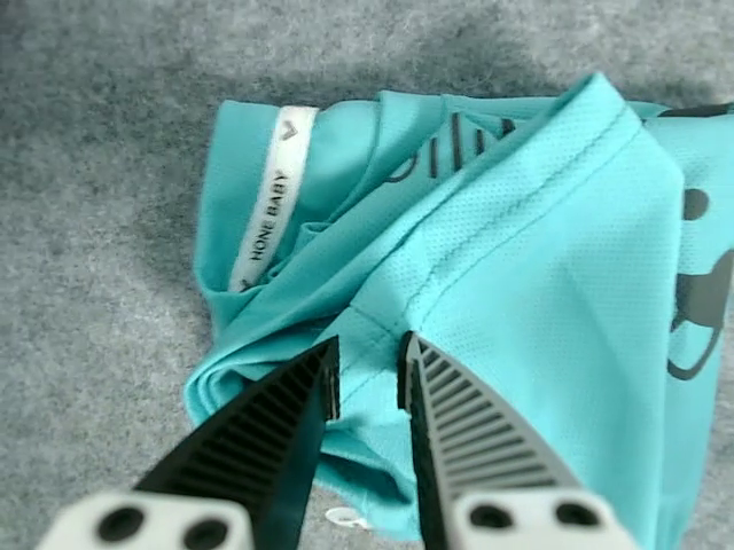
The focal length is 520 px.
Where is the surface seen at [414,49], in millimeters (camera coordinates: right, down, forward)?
(16, -62, 147)

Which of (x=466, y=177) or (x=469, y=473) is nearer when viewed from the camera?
(x=469, y=473)

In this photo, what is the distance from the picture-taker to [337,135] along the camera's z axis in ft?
0.439

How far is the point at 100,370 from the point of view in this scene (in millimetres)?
183

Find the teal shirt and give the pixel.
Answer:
[539,288]

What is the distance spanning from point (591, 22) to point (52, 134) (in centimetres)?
16.0

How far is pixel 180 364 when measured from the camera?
7.13 inches

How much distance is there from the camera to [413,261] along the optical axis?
0.129 meters

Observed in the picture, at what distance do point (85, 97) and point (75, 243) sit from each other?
1.80 inches

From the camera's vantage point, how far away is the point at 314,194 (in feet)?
0.457

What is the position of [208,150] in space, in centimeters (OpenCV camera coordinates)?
(-4.6, -3.6, 15.8)

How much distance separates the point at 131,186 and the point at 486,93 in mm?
111

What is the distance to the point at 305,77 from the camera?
0.151 meters

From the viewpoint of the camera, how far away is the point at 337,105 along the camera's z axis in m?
0.135

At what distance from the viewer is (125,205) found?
6.47 inches

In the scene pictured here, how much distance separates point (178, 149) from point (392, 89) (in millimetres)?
67

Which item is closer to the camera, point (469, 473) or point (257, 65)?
point (469, 473)
